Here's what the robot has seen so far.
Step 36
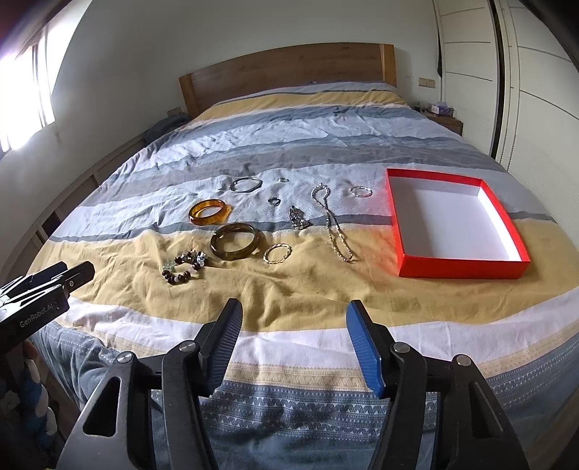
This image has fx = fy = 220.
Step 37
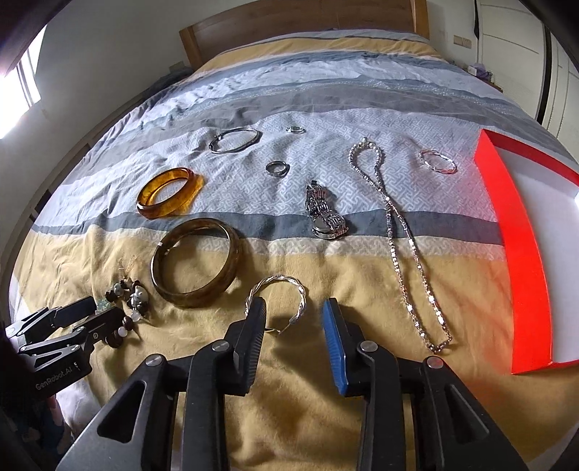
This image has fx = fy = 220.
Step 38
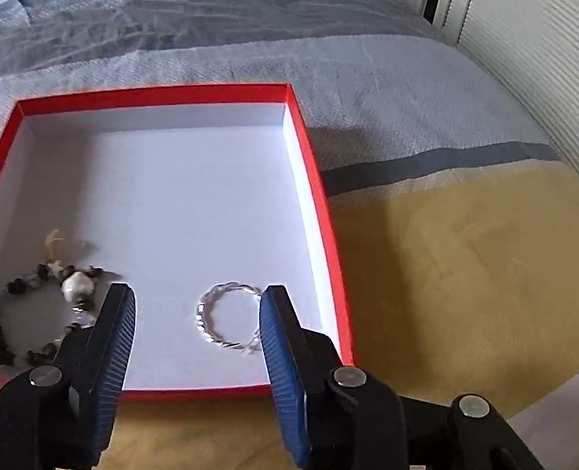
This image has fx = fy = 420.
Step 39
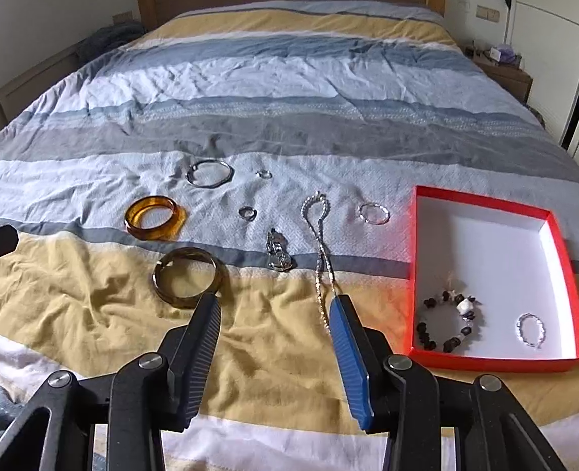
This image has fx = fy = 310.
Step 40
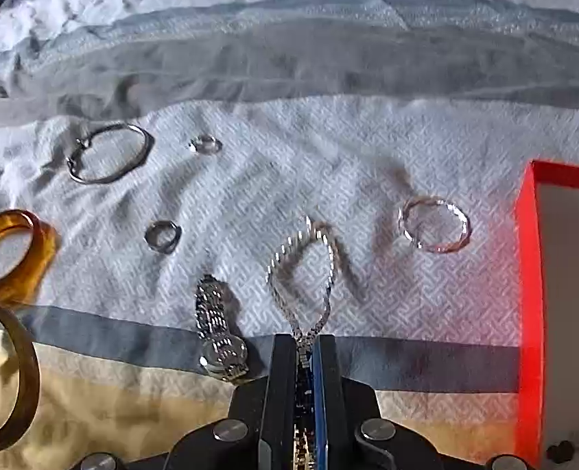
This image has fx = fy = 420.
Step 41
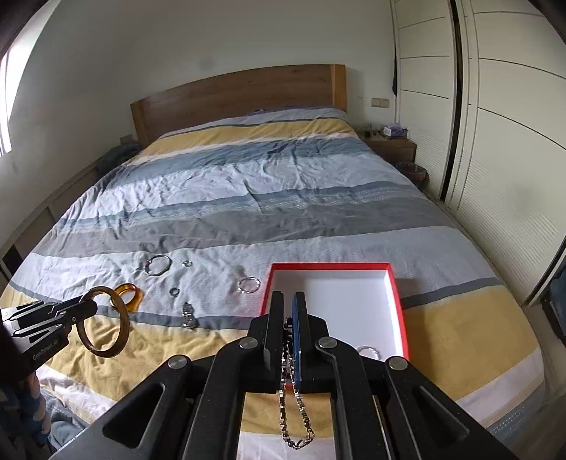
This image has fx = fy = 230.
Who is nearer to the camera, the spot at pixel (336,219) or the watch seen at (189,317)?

The watch seen at (189,317), I think.

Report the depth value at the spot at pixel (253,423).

Close to 0.206 metres.

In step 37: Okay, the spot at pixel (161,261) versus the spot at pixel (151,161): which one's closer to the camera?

That's the spot at pixel (161,261).

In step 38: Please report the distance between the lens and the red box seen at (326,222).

Estimated at 0.225 metres.

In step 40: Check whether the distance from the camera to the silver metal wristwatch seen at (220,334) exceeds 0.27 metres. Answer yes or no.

no

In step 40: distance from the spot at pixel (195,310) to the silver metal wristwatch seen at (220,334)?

Somewhere around 0.021 metres.

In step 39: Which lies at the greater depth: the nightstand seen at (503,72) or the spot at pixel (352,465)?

The more distant is the nightstand seen at (503,72).

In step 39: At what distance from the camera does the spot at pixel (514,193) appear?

Around 0.382 metres.

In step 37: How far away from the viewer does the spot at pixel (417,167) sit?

Roughly 0.165 metres from the viewpoint.

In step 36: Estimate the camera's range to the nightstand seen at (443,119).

The depth is 1.228 metres.

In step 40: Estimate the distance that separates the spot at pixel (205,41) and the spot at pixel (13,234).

0.267 metres or so.

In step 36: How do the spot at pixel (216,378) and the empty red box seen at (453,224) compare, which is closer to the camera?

The spot at pixel (216,378) is the nearer one.

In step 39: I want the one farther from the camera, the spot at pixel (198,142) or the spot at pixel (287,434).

The spot at pixel (198,142).

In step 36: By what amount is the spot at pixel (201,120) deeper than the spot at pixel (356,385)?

It's 1.137 metres deeper.

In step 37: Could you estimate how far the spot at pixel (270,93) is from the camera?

Roughly 0.376 metres.

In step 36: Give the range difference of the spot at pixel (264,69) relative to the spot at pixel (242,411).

1.231 metres behind.

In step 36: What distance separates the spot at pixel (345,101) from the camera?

1.166 metres from the camera.

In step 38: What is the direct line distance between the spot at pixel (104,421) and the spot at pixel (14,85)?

It's about 0.367 metres.

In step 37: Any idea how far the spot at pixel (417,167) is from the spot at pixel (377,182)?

That's roughly 0.045 metres.

